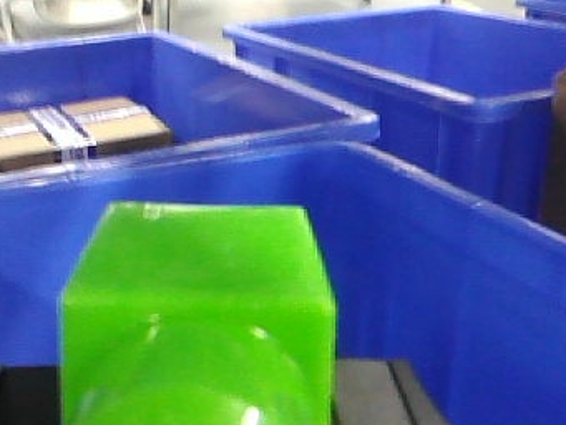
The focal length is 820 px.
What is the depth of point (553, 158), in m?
0.663
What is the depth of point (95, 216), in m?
0.521
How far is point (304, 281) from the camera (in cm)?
9.3
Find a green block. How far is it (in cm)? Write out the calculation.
Location: (198, 372)
Endpoints: (62, 403), (331, 419)
Apparent span = √((331 − 62)² + (419 − 403)²) = 269 px
Physical span ≈ 2.9 cm
Distance = focal length × physical span / apparent span = 820 × 2.9 / 269 = 8.8 cm
